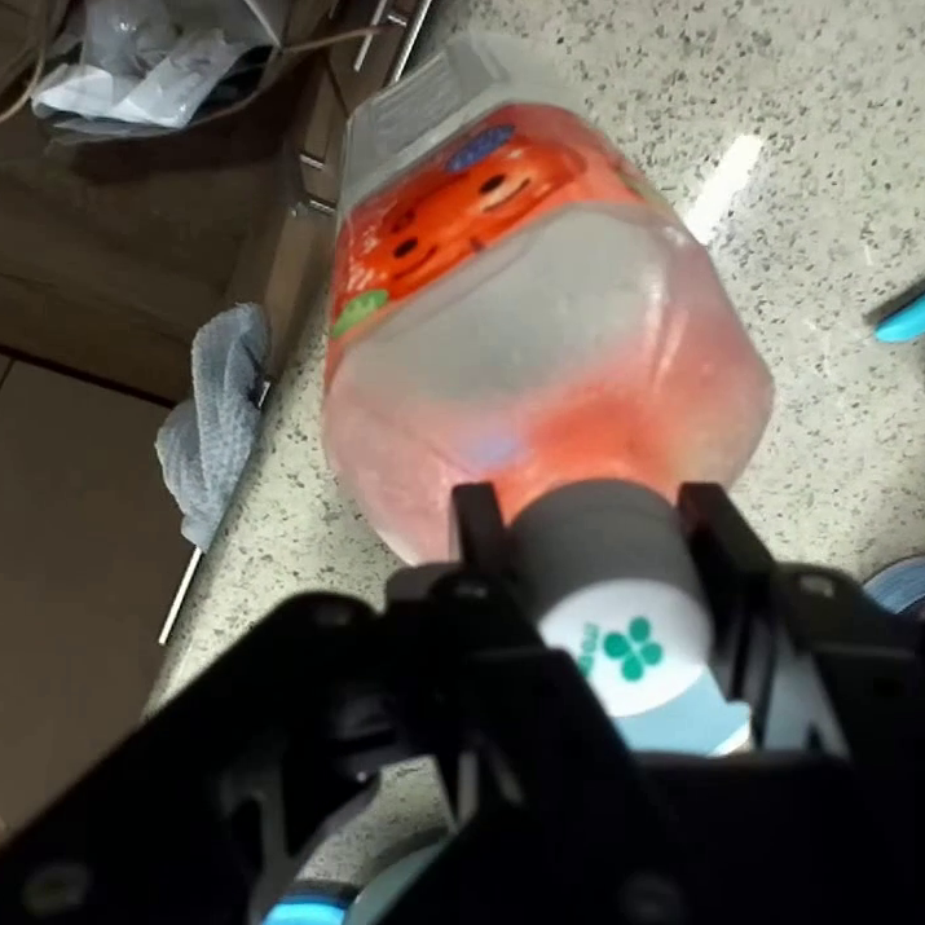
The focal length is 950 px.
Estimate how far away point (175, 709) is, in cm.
10.2
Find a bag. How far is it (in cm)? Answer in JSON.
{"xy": [146, 58], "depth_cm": 73.0}
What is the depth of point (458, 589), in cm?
12.6
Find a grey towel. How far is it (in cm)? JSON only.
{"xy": [217, 421], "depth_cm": 55.2}
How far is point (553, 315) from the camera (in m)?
0.177
